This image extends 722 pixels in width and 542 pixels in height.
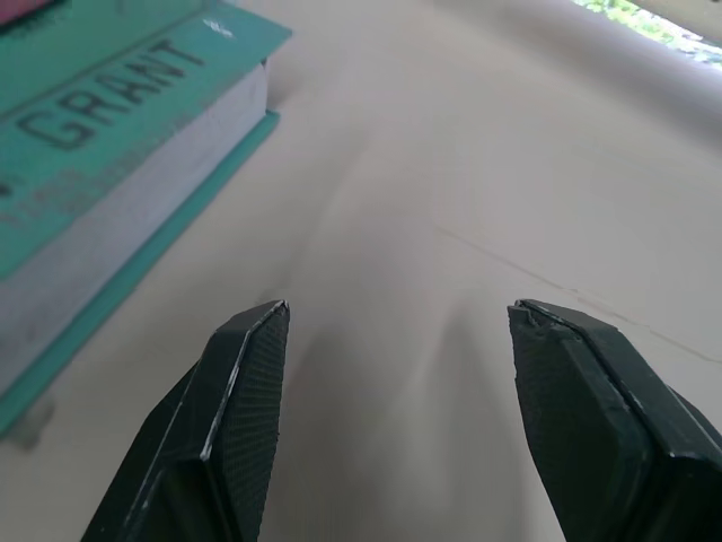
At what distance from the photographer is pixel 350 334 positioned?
121mm

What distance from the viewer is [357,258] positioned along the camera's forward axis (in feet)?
0.460

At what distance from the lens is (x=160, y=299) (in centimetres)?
11.4

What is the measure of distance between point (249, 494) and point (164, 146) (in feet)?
0.285

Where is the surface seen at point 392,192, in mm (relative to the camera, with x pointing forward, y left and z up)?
(165, -14, 29)

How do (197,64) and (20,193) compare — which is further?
(197,64)

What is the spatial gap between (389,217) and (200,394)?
10.4 cm

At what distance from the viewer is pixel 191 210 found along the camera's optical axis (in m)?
0.135

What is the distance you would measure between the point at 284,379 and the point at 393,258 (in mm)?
56

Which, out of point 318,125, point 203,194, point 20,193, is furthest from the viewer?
point 318,125

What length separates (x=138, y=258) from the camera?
0.120 m

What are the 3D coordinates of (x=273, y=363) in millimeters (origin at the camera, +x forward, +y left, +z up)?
(89, 16, -18)

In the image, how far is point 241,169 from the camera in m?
0.151

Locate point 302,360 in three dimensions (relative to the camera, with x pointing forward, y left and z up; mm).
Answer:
(113, 13, -23)

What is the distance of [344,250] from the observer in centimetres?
14.0

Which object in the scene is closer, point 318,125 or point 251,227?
point 251,227

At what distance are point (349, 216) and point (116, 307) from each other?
0.076 m

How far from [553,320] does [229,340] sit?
5.8 cm

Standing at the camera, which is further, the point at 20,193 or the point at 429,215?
the point at 429,215

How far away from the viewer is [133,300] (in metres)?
0.112

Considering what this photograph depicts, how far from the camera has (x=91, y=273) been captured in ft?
0.349

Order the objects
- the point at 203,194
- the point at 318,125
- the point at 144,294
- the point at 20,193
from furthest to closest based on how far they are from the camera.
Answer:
the point at 318,125 → the point at 203,194 → the point at 144,294 → the point at 20,193

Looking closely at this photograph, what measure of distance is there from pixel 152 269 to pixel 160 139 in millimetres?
34
